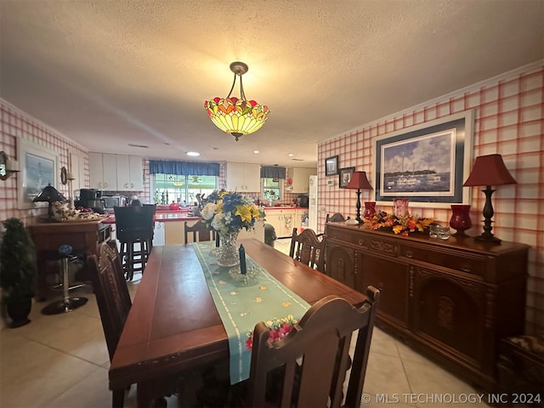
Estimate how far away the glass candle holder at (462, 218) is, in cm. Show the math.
Opposite edges: (460, 204), (460, 236)
Real size ≈ 26.8 cm
Apparent size = 236 - 204 = 32 px
Focal length ≈ 220 px
Depth = focal length · real size / apparent size = 220 · 26.8 / 32 = 184.2 cm
